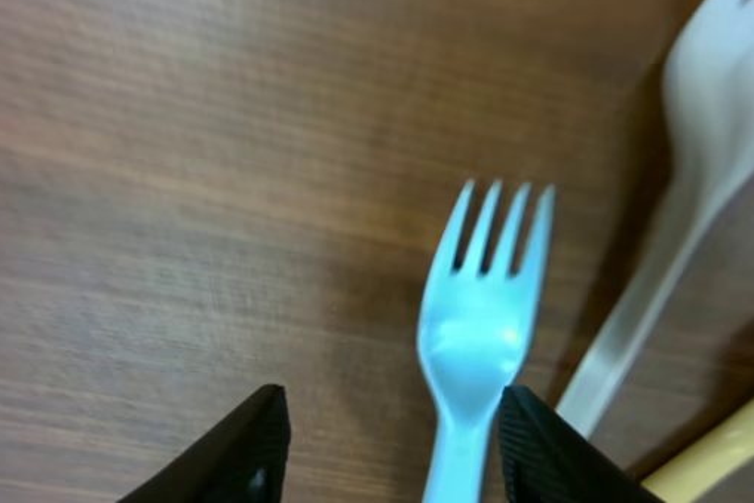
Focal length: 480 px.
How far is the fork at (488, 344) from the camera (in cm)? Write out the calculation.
Real span ≈ 2.5 cm
Edges: (419, 331), (527, 352)
Span in pixels = √((527 - 419)² + (352 - 331)²) = 110 px
Depth = focal length · real span / span in pixels = 480 · 2.5 / 110 = 10.9 cm
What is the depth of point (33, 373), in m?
0.120
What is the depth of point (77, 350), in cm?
11.7
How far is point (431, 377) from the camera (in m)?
0.111
